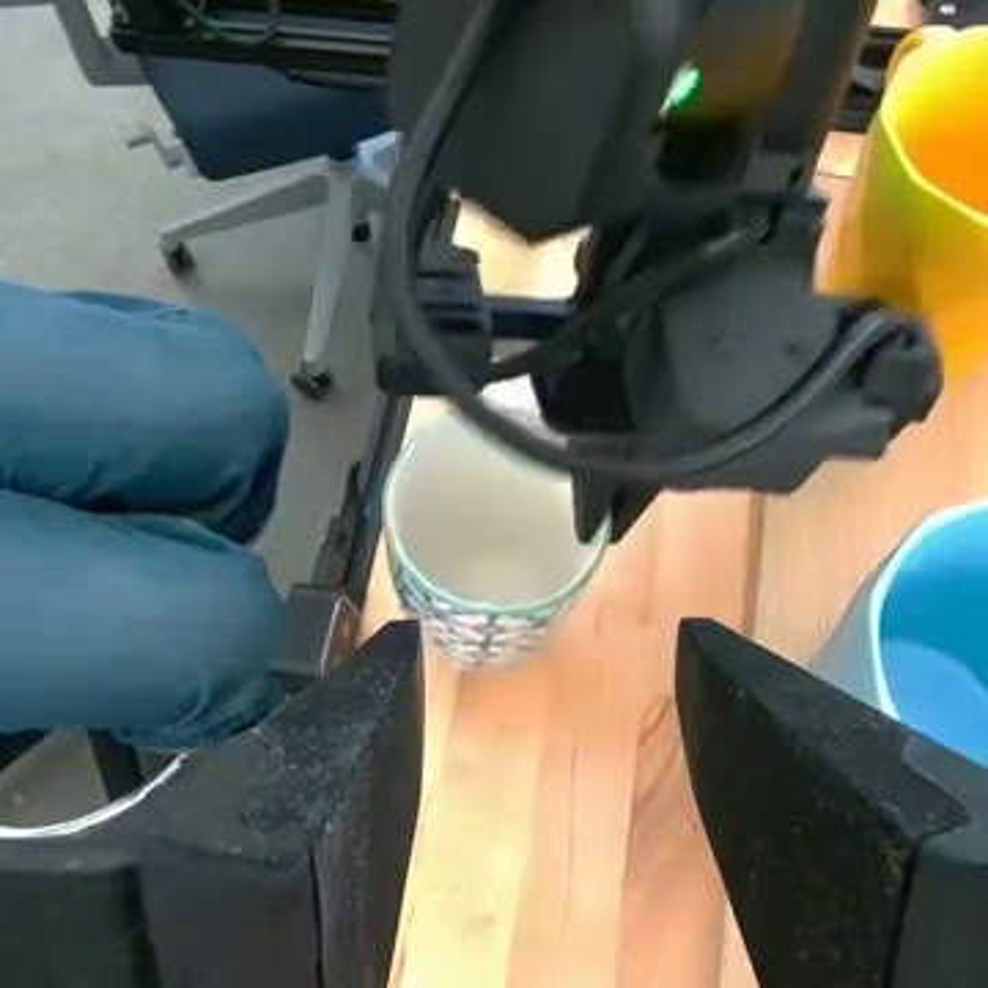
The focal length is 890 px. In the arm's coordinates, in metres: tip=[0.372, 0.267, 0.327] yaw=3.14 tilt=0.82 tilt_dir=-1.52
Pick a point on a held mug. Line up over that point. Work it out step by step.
Held mug: pixel (484, 561)
Going straight down, the gripper lands at: (540, 865)
Error right in the image ≈ -0.020 m
Error up in the image ≈ 0.102 m
Image right, in the arm's axes = (cos(yaw), sin(yaw)) = (cos(3.14), sin(3.14)) = (-1.000, 0.002)
Image up, in the arm's axes = (-sin(yaw), cos(yaw)) = (-0.002, -1.000)
Move = error right × image right + error up × image up = -0.020 × (-1.000, 0.002) + 0.102 × (-0.002, -1.000) = (0.020, -0.102) m
Target = tip + move = (0.372, 0.267) + (0.020, -0.102) = (0.392, 0.165) m
Distance to move = √(0.020² + (-0.102)²) = 0.104 m
Lined up to begin with (within 0.02 m)? 0.104 ≥ 0.02, so no
